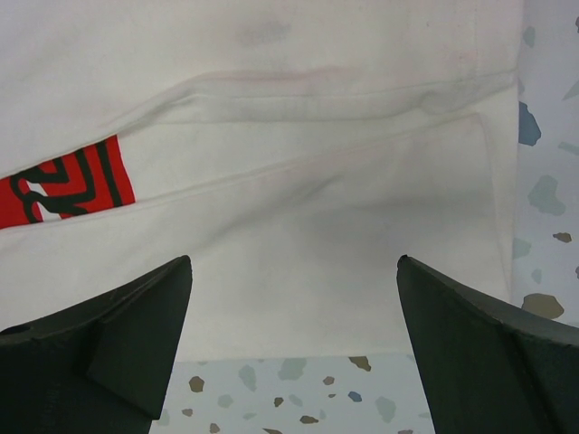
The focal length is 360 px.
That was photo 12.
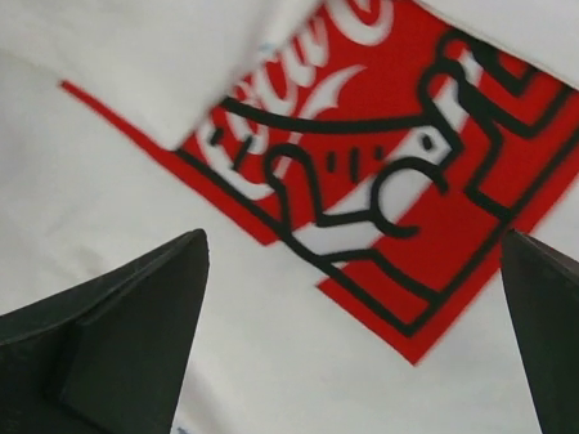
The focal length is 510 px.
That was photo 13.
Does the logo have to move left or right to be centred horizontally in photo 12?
Right
